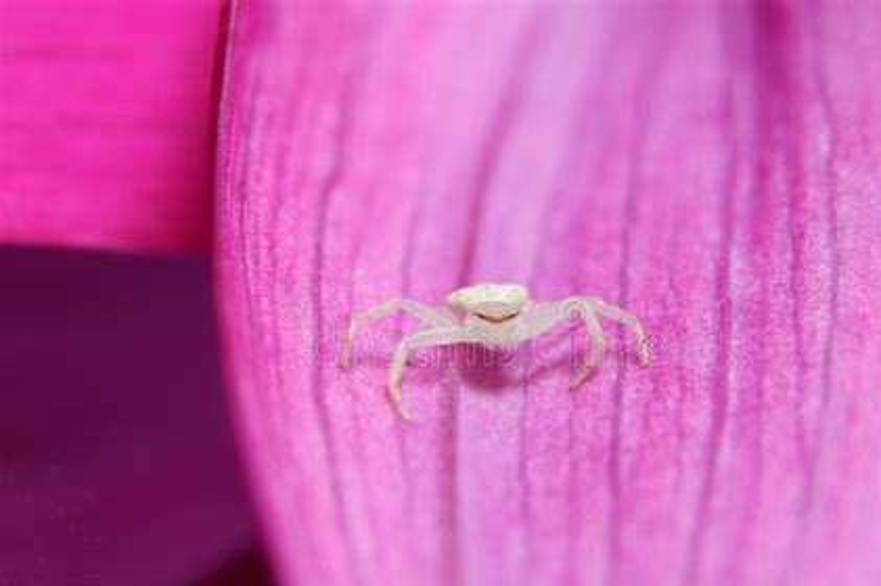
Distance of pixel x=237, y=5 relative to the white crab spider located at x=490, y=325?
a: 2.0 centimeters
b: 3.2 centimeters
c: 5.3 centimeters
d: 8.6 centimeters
a: 2.0 centimeters

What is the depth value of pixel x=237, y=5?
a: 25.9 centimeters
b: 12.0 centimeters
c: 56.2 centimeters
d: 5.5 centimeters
b: 12.0 centimeters

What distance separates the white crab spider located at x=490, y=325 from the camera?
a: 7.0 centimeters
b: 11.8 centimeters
b: 11.8 centimeters

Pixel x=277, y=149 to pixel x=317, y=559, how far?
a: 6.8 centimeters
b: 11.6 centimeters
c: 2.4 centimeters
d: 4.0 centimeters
c: 2.4 centimeters

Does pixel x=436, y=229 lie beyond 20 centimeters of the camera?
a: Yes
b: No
b: No

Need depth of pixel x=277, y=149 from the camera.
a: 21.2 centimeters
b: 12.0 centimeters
b: 12.0 centimeters

